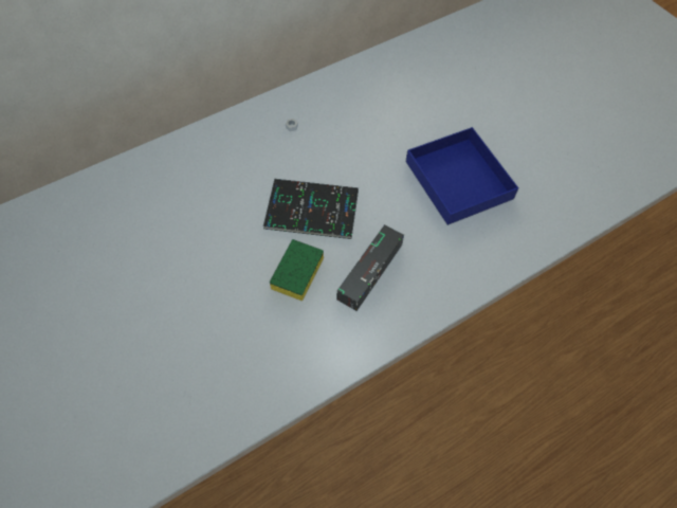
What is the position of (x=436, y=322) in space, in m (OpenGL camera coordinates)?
(0.184, -0.128, -1.090)

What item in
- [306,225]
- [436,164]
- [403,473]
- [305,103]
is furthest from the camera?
[403,473]

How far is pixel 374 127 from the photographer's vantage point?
1.339 metres

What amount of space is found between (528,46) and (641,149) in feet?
1.301

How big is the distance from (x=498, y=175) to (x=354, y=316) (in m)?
0.456

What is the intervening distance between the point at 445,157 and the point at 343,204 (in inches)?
10.48

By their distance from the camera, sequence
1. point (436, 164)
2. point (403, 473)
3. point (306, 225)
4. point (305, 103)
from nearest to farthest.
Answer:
1. point (306, 225)
2. point (436, 164)
3. point (305, 103)
4. point (403, 473)

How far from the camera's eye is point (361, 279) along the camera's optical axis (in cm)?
108.9

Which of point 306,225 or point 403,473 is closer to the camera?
point 306,225

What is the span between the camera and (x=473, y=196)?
4.058 ft

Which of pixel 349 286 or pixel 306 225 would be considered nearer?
pixel 349 286

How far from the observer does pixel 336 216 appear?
119.9cm

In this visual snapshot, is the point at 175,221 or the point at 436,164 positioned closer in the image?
the point at 175,221

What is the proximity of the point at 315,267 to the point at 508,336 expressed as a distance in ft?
3.097

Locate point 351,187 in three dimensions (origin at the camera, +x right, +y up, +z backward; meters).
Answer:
(0.028, 0.141, -1.237)

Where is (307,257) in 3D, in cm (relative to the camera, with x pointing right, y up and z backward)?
(-6.0, -0.7, -112.5)

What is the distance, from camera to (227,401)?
1011 mm

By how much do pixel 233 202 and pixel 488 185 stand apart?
54.6 centimetres

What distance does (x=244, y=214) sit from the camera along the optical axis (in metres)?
1.212

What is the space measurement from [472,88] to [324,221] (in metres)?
0.531

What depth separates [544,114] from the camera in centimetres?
136.3

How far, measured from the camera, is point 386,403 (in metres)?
1.713

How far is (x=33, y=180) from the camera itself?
4.539 feet
